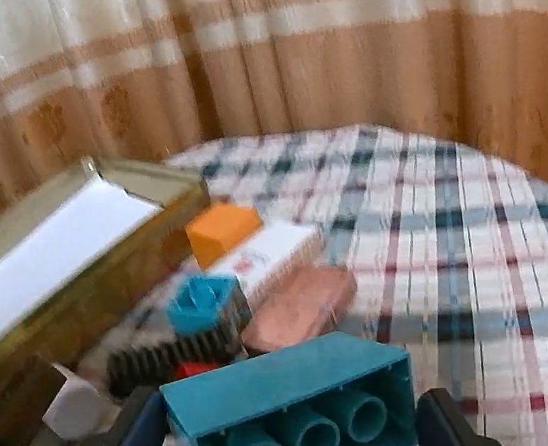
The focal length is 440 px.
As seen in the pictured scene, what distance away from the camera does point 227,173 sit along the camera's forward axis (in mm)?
460

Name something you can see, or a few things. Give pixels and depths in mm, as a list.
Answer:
- big teal building brick [295, 440]: 94 mm
- round table [533, 301]: 218 mm
- pink flat case [302, 305]: 246 mm
- white box [277, 252]: 282 mm
- black toothed comb [178, 355]: 198 mm

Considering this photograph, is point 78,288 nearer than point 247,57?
Yes

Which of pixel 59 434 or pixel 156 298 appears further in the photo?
pixel 156 298

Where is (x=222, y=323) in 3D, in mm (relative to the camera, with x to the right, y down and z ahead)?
(-26, 50, 215)

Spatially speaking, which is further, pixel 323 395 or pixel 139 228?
pixel 139 228

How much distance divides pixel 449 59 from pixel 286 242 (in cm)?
34.8

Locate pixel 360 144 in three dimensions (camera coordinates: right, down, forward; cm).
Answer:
(8.8, -8.2, 43.7)

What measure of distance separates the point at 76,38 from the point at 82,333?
0.460 meters

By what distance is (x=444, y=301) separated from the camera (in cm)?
24.2

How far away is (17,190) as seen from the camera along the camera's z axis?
789 mm

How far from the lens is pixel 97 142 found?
63.2 centimetres

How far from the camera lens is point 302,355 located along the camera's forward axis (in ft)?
0.386

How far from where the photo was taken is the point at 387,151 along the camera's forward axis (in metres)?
0.412

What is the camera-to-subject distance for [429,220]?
1.028ft

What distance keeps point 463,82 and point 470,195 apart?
0.225 meters

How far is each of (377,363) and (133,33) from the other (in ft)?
2.132

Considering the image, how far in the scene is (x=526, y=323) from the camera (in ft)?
0.678
